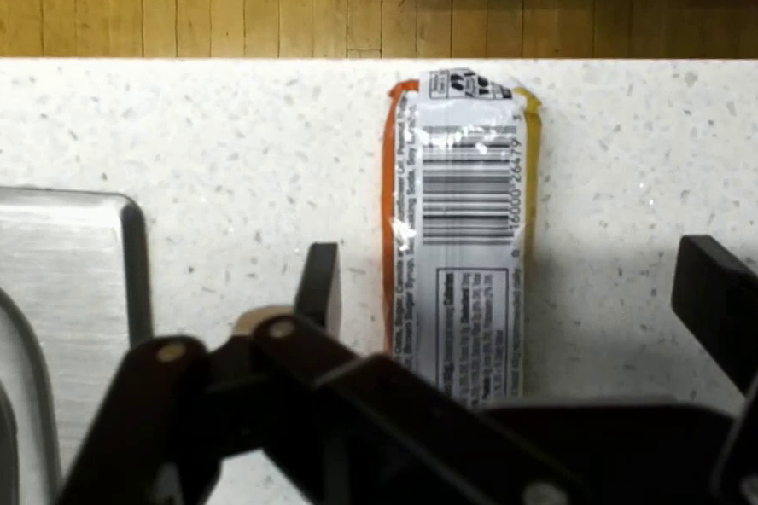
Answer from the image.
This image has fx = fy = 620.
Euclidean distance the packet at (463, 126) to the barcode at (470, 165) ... 1.0 centimeters
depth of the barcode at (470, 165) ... 16.5 centimeters
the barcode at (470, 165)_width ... 2.5 centimeters
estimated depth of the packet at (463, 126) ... 16.6 centimeters
